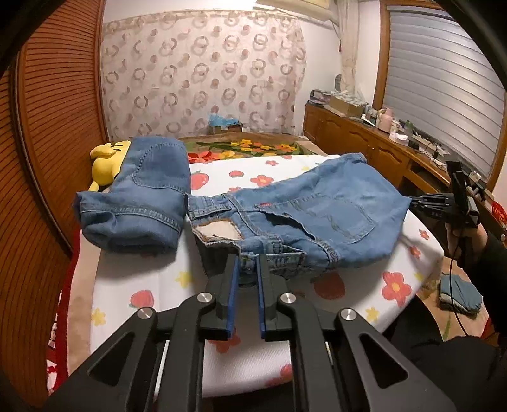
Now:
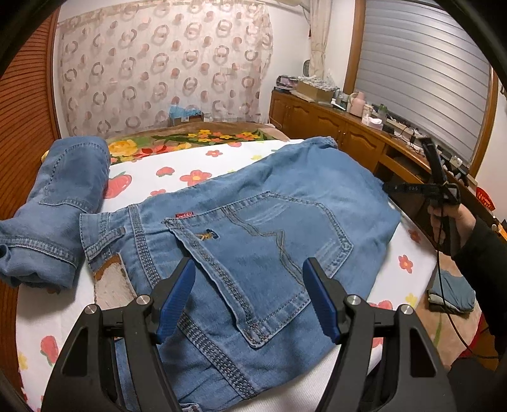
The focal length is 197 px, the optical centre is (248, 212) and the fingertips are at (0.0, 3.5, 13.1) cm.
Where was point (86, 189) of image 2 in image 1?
[183, 180]
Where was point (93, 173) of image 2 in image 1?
[185, 168]
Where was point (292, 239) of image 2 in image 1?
[339, 221]
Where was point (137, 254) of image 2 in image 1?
[242, 222]
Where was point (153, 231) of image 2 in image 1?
[249, 210]
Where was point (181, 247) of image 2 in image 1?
[270, 221]
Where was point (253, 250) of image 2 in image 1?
[315, 224]
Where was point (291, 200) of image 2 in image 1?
[334, 199]
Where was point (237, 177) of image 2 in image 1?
[298, 182]
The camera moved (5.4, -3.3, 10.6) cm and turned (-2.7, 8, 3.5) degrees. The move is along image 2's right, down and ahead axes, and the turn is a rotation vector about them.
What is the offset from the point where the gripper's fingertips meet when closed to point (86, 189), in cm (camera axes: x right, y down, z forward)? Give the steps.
Match in image 1: (183, 180)
Lens distortion: too large to triangulate
Depth ≈ 19.0 cm
Right of the camera ≈ -21.1 cm
Down from the camera ≈ -3.0 cm
Offset = (right, down, depth) - fingertips = (-21.1, -3.0, 19.0) - (0.0, 3.5, 13.1) = (-21.1, -6.5, 5.9) cm
Between the fingers? no
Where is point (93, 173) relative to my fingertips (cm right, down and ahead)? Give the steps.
Match in image 1: (185, 168)
Lens distortion: too large to triangulate
Depth ≈ 21.3 cm
Right of the camera ≈ -22.2 cm
Down from the camera ≈ -5.7 cm
Offset = (right, down, depth) - fingertips = (-22.2, -5.7, 21.3) - (0.0, 3.5, 13.1) = (-22.2, -9.2, 8.2) cm
Between the fingers? no
